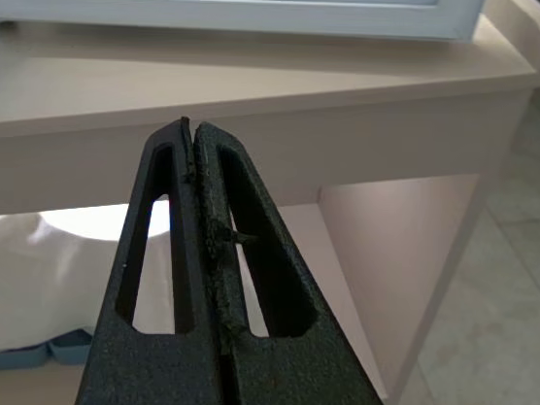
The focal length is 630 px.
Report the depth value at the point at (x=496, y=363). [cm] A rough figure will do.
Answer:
Its depth is about 135 centimeters.
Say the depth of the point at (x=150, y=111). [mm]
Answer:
430 millimeters.
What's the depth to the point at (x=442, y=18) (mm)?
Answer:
The point at (x=442, y=18) sits about 454 millimeters away.
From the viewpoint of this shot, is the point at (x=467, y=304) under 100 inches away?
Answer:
Yes
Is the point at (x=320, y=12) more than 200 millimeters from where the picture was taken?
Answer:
Yes
